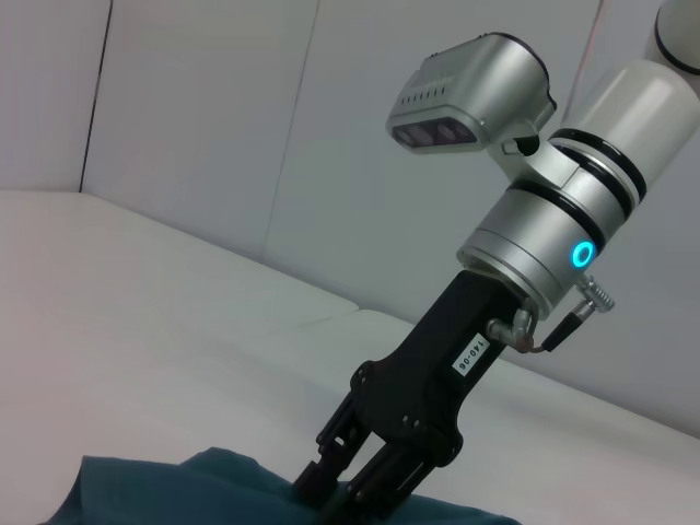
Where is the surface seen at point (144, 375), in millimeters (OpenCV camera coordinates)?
(-166, 92, 563)

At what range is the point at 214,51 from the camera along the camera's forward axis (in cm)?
106.0

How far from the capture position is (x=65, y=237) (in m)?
0.900

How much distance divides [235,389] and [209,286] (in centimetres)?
30.1

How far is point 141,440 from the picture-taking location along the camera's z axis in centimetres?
46.5

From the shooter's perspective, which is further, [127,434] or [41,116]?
[41,116]

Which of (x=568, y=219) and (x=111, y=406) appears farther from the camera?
(x=111, y=406)

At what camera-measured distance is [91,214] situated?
106.7cm

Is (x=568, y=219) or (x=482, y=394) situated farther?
(x=482, y=394)

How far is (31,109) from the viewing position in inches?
41.87

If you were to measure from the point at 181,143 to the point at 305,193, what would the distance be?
0.248 meters

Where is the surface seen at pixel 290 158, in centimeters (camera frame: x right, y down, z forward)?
(-8.0, -16.7, 102.0)

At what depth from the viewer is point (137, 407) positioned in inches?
20.02

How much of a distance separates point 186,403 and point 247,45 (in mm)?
673

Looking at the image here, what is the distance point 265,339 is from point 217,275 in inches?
8.89

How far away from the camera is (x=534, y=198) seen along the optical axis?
1.247ft

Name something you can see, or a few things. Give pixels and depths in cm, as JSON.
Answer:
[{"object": "shirt", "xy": [197, 493], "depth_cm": 40.9}, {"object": "pale wall", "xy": [219, 132], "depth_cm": 107.3}]

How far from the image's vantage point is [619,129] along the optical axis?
37.6 centimetres
